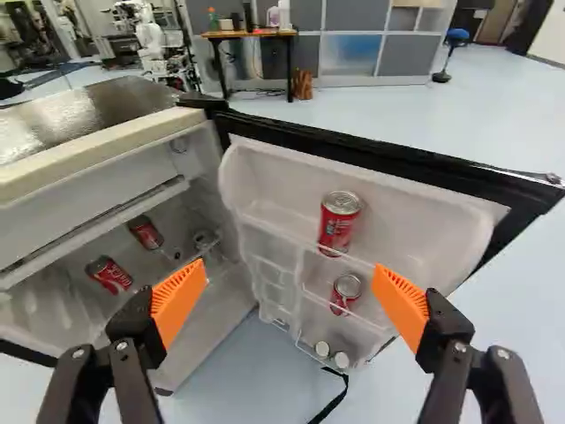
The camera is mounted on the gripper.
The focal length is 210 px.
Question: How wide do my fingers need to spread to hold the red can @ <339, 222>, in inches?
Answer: 1.9

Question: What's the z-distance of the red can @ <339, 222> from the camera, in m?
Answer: 0.303

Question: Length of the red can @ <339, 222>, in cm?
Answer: 11.2

